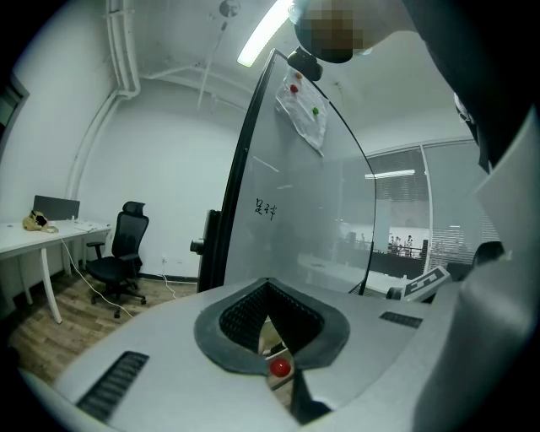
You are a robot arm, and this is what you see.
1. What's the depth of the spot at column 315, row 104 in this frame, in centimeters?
33.8
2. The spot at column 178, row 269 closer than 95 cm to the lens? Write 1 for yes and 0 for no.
0
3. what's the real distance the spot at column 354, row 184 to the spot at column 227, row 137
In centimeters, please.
233.2
